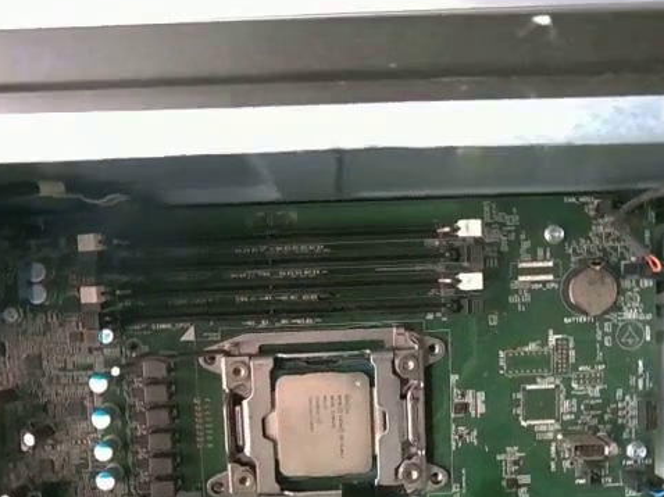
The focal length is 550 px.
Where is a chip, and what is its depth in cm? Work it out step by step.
Location: (321, 428)
Endpoints: (268, 427), (371, 422)
Span in the image = √((371 − 268)² + (427 − 422)²) = 103 px
True span ≈ 4.3 cm
Depth = focal length × true span ÷ span in the image = 550 × 4.3 ÷ 103 = 23.0 cm
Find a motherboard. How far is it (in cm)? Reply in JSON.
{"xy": [179, 374], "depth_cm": 23.7}
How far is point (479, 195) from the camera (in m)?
0.23
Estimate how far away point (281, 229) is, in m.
0.23
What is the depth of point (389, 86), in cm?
8.2
